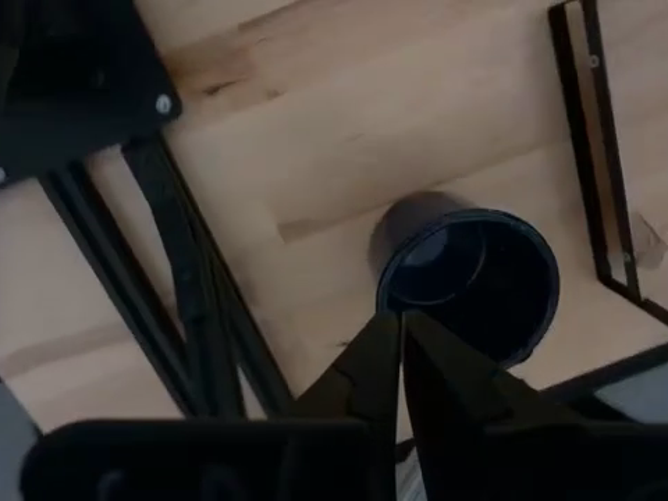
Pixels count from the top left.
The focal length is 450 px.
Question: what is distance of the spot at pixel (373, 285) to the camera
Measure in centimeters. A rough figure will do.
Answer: 35

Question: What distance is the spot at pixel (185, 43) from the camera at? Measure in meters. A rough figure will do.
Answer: 0.28

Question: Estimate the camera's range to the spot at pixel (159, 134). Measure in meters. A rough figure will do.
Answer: 0.29

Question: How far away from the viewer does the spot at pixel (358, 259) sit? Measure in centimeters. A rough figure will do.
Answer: 34

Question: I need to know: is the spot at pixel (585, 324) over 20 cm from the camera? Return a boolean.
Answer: True

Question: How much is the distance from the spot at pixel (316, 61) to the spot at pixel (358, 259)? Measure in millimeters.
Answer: 139

